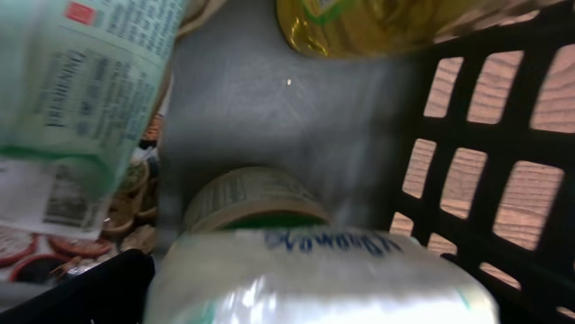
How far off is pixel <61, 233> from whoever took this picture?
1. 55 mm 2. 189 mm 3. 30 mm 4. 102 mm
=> 4. 102 mm
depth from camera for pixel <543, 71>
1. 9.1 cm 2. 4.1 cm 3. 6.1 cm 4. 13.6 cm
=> 1. 9.1 cm
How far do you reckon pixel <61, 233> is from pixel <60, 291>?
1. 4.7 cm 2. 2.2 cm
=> 1. 4.7 cm
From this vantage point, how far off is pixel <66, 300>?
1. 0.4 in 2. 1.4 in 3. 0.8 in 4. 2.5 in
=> 4. 2.5 in
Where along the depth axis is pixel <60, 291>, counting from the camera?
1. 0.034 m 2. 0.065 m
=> 2. 0.065 m
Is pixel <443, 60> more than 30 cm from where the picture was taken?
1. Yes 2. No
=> 2. No
